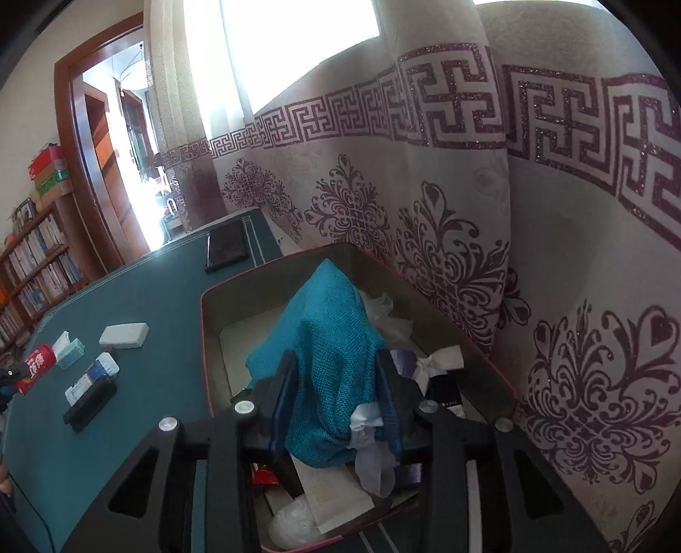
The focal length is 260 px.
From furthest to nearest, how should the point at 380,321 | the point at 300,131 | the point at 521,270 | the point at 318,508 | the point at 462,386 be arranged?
the point at 300,131 > the point at 380,321 > the point at 462,386 > the point at 521,270 > the point at 318,508

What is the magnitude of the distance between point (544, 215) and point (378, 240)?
18.8 cm

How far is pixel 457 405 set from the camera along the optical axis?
16.3 cm

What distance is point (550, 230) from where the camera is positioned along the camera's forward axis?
0.095 m

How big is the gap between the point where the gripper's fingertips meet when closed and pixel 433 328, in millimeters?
107

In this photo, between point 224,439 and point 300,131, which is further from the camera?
point 300,131

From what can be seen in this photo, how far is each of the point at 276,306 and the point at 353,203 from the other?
5.80 inches

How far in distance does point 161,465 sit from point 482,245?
158 mm

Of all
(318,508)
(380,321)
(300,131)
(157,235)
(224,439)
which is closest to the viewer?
(224,439)

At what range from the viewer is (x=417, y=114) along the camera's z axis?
10.0 cm

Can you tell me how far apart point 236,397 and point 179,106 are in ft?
2.276

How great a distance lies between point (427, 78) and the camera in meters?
0.079

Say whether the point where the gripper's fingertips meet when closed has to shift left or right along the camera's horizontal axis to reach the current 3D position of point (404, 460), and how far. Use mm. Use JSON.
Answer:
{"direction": "right", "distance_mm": 19}

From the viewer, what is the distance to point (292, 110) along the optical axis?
236mm

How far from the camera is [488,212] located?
10.5cm

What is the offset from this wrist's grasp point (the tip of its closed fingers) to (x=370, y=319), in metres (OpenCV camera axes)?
(0.030, -0.012, 0.098)

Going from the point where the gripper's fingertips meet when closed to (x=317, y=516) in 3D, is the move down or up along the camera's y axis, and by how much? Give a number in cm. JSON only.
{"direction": "down", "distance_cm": 8.2}

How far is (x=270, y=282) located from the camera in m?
0.282

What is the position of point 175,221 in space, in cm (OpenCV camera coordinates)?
(-207.3, -90.3, 284.2)

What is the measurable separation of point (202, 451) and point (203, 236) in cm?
53.6

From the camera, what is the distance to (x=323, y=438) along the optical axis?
0.103 meters

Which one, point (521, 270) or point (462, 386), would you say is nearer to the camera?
point (521, 270)

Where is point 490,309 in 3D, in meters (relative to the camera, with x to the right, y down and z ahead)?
(0.093, 0.011, 0.139)

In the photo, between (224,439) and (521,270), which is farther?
(521,270)

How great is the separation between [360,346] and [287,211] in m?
0.294

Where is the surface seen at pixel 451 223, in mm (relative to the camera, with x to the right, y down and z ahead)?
(61, -36, 125)

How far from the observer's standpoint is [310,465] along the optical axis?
10.9 cm
